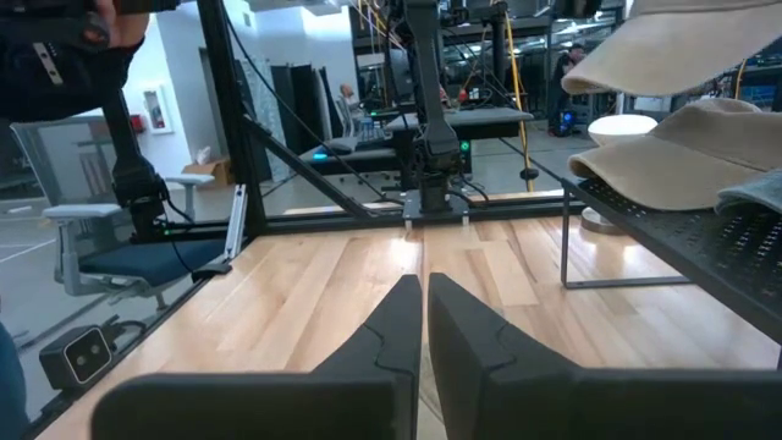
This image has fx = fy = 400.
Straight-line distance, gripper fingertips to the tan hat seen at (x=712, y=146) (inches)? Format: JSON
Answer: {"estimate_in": 13.4}
